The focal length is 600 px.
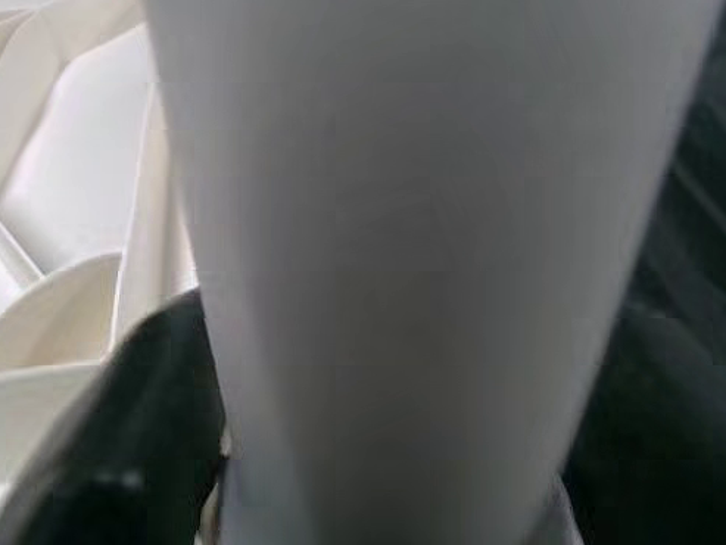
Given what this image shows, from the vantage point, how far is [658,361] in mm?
62

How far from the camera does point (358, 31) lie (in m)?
0.04

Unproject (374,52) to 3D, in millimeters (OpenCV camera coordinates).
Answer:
(1, -16, 43)

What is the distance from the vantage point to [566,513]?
0.07 m

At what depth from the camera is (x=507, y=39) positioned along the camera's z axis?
0.04 metres

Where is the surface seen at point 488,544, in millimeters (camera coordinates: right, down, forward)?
(12, 26, 60)

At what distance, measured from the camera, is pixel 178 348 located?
0.07 m

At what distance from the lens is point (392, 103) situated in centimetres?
4.5

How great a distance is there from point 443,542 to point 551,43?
0.04m

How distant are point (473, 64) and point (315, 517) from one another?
0.145ft

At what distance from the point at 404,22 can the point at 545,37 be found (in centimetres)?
1.1

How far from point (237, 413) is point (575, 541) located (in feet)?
0.12

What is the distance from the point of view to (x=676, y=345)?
64mm

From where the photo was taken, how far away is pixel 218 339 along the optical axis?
60 millimetres

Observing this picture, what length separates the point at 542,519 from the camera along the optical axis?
0.209 feet

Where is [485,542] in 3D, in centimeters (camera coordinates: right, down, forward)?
(1.2, 2.6, 5.9)
